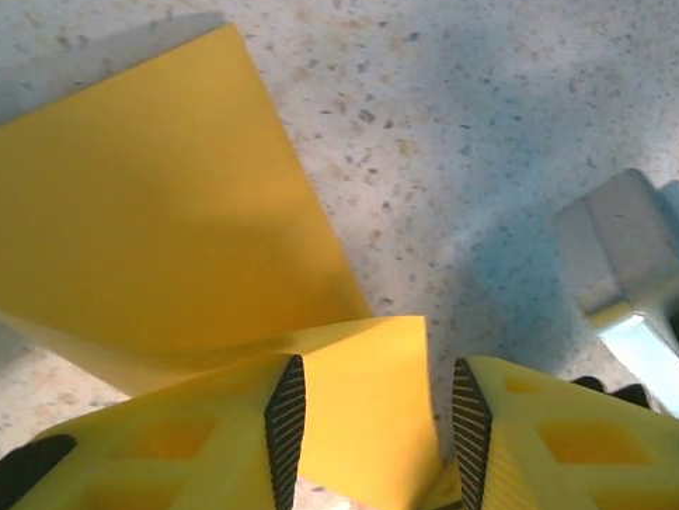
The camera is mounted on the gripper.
Q1. How far to the left or right of where the gripper is pointing is the paper seen at (119, 224)?
A1. left by 5.2cm

Q2. Up or down from the gripper's aim in the wrist cam: how far to the paper seen at (119, 224)?
A2. up by 1.6cm

Q3. Depth estimate for the paper seen at (119, 224), please.
A3. 10.9cm

